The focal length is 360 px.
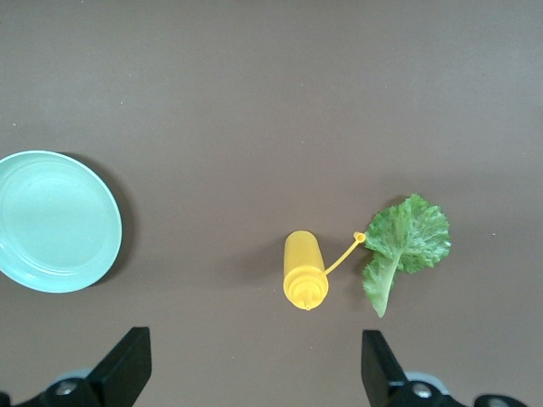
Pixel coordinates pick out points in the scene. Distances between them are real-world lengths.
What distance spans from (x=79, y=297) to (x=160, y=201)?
198mm

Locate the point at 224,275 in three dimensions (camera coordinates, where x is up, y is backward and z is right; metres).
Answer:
(-0.105, -0.527, -0.068)

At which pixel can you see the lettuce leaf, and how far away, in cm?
(408, 241), 48.5 cm

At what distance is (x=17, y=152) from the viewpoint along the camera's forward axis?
49.8 centimetres

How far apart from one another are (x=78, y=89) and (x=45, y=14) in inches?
3.78

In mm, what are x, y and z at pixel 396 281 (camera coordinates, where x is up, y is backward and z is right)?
(-114, -522, 184)

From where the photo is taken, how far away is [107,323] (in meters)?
0.549

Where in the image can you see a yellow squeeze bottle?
(304,269)

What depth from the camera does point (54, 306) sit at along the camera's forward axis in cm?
54.5

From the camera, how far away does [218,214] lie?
0.507 m

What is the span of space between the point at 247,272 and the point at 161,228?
0.455ft

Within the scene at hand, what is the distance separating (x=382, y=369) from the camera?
4.52 inches

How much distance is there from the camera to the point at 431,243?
49.5 cm

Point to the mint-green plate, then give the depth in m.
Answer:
(48, 220), 0.510 m

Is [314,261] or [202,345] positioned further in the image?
[202,345]

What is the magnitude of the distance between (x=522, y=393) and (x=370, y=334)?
60.7 cm

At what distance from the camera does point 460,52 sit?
454mm

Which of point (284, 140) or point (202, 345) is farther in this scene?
point (202, 345)

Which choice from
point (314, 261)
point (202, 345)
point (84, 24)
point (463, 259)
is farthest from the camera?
point (202, 345)

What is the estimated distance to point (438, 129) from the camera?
1.558 ft
